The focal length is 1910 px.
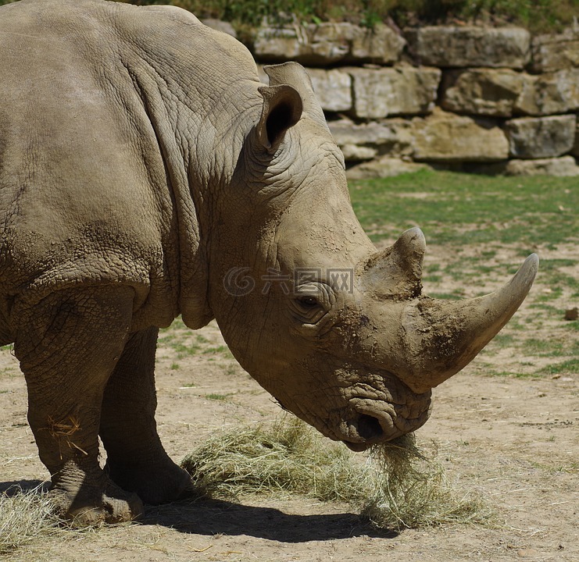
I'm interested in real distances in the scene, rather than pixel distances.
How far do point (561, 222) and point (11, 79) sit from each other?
19659mm

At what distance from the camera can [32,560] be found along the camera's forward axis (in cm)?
827

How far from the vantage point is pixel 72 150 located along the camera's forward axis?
8187mm

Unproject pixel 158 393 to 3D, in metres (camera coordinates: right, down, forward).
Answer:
(-1.02, 0.88, 14.79)

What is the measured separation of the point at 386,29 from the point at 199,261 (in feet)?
93.3

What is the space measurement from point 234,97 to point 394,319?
53.7 inches

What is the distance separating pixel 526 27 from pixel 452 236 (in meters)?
13.8

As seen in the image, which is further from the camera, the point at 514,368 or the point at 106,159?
the point at 514,368

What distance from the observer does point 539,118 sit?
3806 cm

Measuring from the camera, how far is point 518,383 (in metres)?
15.3

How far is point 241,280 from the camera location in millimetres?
8852

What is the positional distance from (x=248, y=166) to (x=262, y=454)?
9.49ft

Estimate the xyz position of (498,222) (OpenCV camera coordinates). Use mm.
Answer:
(3040, -860, 27781)

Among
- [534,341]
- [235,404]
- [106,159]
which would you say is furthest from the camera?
[534,341]

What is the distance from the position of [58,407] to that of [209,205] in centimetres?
117

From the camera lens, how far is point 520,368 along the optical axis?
16250mm

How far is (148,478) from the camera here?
1042 cm

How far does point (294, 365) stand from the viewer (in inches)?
348

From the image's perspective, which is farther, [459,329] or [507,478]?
[507,478]

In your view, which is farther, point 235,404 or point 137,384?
point 235,404

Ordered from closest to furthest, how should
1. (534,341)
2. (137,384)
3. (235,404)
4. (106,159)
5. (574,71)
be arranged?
(106,159) → (137,384) → (235,404) → (534,341) → (574,71)

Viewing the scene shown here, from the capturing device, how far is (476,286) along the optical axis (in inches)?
835

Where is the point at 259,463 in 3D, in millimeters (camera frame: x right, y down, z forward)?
(-175, 1047, 10945)
